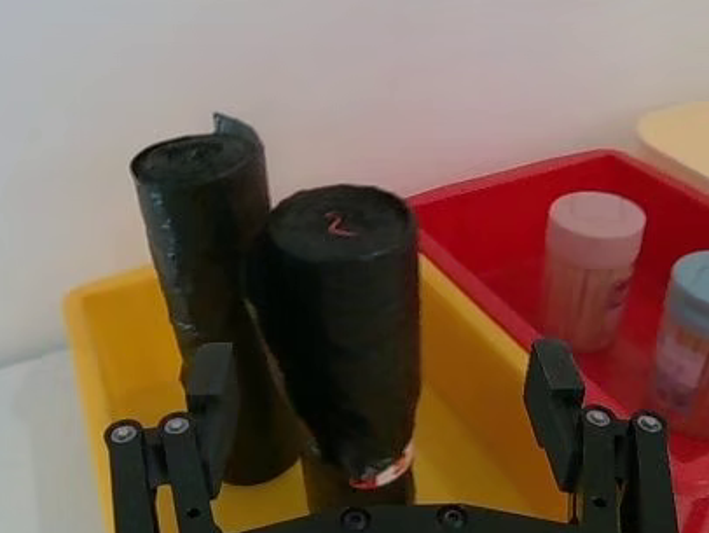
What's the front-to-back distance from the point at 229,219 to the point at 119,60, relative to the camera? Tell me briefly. Estimated 0.122 metres.
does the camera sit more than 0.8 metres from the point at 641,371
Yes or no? no
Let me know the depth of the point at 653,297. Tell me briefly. Maybe 0.441 metres.
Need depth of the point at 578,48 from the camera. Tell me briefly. Around 0.506 metres.
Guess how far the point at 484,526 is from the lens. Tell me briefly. Somewhere near 0.112 metres.
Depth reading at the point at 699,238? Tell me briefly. Approximately 0.411 metres.
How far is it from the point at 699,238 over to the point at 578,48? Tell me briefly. Roughly 0.177 metres.
